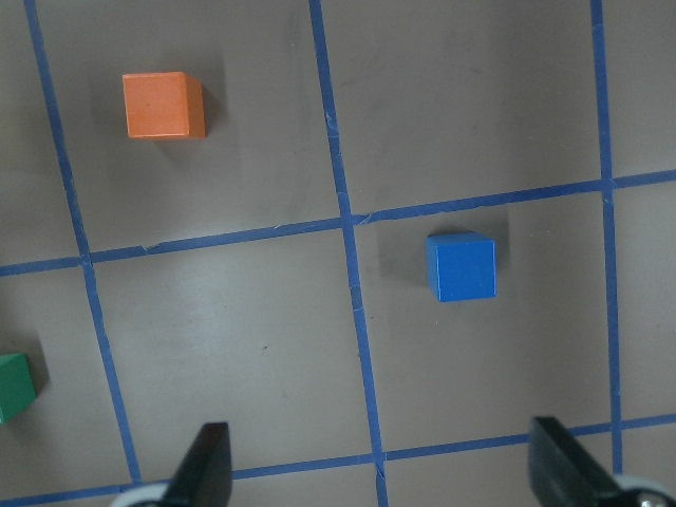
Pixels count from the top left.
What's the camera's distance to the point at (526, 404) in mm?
approx. 481mm

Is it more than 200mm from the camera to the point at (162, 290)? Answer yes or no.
yes

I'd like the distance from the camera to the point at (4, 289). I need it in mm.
approx. 464mm

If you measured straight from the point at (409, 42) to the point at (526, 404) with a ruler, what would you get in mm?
approx. 356mm

